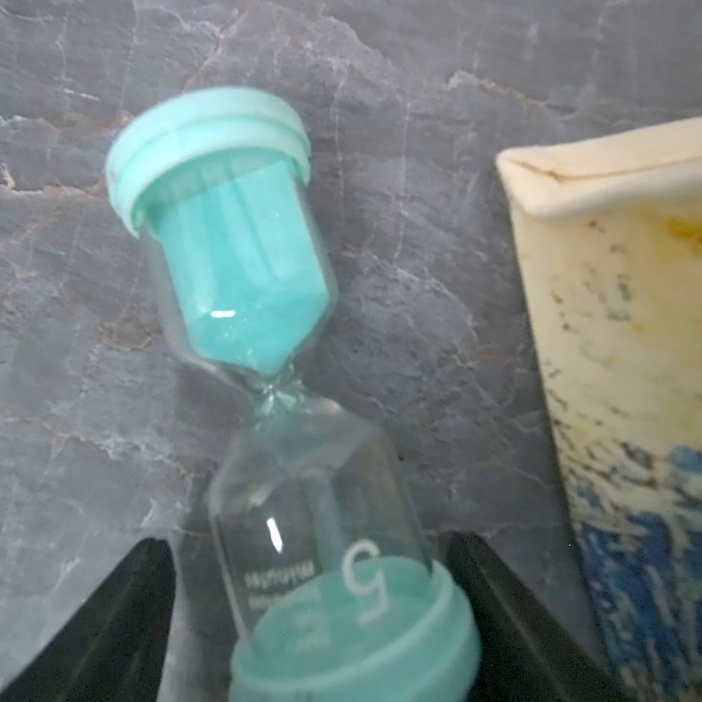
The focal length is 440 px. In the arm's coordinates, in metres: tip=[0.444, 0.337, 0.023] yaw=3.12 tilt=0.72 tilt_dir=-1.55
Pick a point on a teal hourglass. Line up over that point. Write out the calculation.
Teal hourglass: at (237, 269)
Spot straight below the gripper: (312, 558)
Error right in the picture ≈ -0.014 m
Error up in the picture ≈ 0.054 m
Picture right, in the arm's axes = (cos(yaw), sin(yaw)) = (cos(3.12), sin(3.12)) = (-1.000, 0.022)
Picture up, in the arm's axes = (-sin(yaw), cos(yaw)) = (-0.022, -1.000)
Move = error right × picture right + error up × picture up = -0.014 × (-1.000, 0.022) + 0.054 × (-0.022, -1.000) = (0.013, -0.054) m
New position = tip + move = (0.444, 0.337) + (0.013, -0.054) = (0.457, 0.283) m
Distance to move = √(0.013² + (-0.054)²) = 0.056 m
Lined up before moving (within 0.02 m)? 0.056 ≥ 0.02, so no
